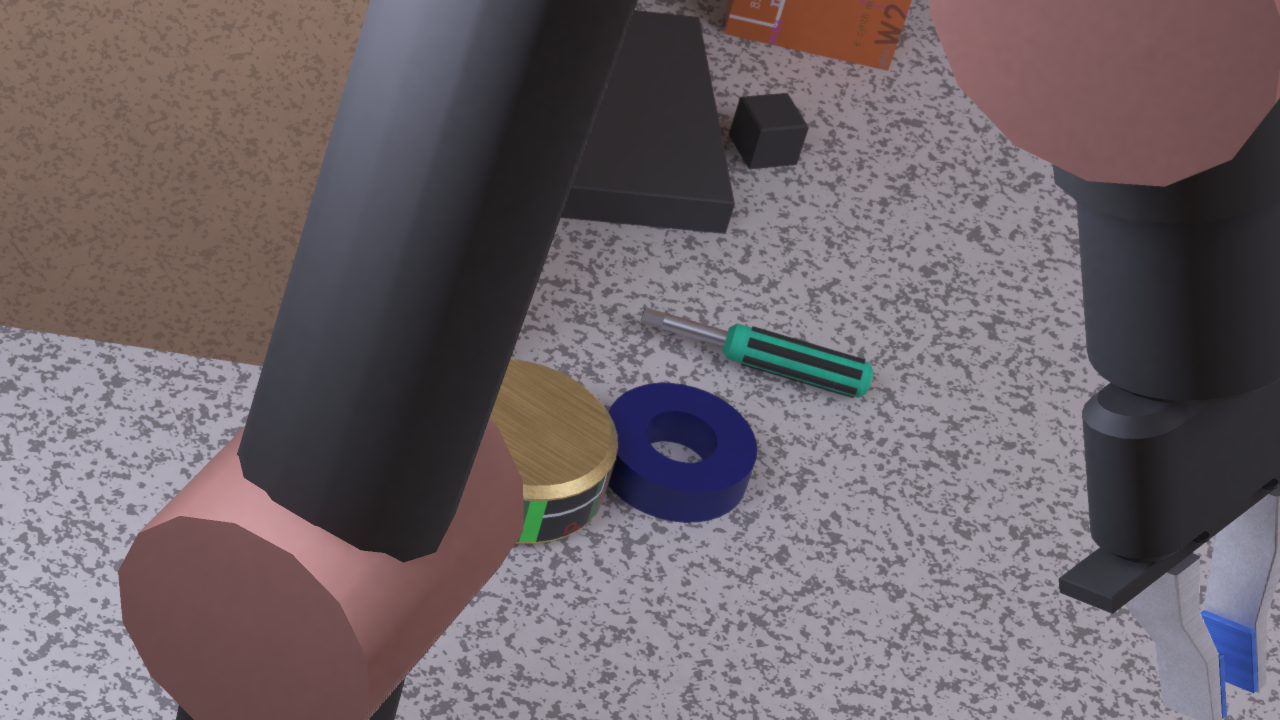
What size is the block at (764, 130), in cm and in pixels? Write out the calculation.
Real span ≈ 4.1 cm
Endpoints: (728, 134), (808, 127)
Apparent span = √((808 − 728)² + (134 − 127)²) = 80 px
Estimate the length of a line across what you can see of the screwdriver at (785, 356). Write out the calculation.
Real span ≈ 10.8 cm
Endpoints: (642, 314), (870, 382)
Apparent span = √((870 − 642)² + (382 − 314)²) = 238 px
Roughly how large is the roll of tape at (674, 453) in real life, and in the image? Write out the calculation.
Real span ≈ 6.3 cm
Endpoints: (617, 453), (756, 453)
Apparent span = 756 − 617 = 139 px
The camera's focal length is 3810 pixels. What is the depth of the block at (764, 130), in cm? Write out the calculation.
Distance from the camera = focal length × real span ÷ apparent span = 3810 × 4.1 ÷ 80 = 195.3 cm
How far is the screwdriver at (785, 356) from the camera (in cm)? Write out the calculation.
Distance from the camera = focal length × real span ÷ apparent span = 3810 × 10.8 ÷ 238 = 172.9 cm
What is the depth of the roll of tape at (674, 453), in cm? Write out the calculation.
Distance from the camera = focal length × real span ÷ apparent span = 3810 × 6.3 ÷ 139 = 172.7 cm
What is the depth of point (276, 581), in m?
1.256
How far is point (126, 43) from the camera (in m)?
1.544
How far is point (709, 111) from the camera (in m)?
1.834
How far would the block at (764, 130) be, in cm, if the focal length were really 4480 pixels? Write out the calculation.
Distance from the camera = focal length × real span ÷ apparent span = 4480 × 4.1 ÷ 80 = 229.6 cm
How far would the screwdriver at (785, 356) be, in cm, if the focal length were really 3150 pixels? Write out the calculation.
Distance from the camera = focal length × real span ÷ apparent span = 3150 × 10.8 ÷ 238 = 142.9 cm
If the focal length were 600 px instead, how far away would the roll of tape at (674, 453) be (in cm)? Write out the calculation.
Distance from the camera = focal length × real span ÷ apparent span = 600 × 6.3 ÷ 139 = 27.2 cm
